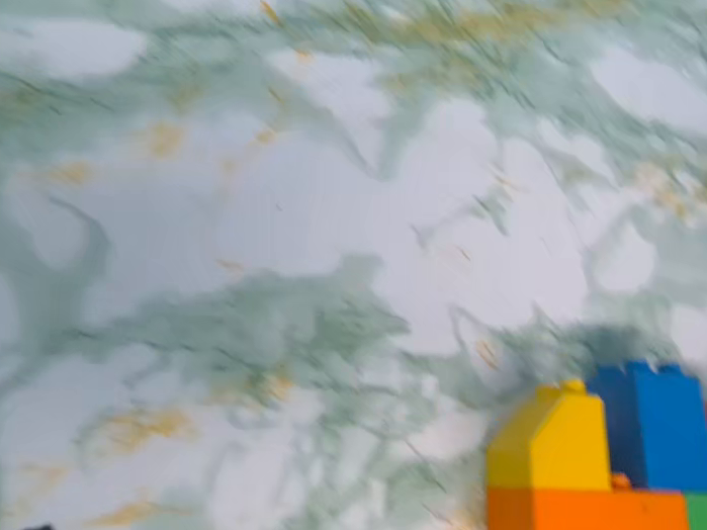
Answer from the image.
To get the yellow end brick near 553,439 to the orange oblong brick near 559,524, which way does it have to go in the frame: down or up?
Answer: down
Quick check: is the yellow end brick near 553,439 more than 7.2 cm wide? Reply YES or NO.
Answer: NO
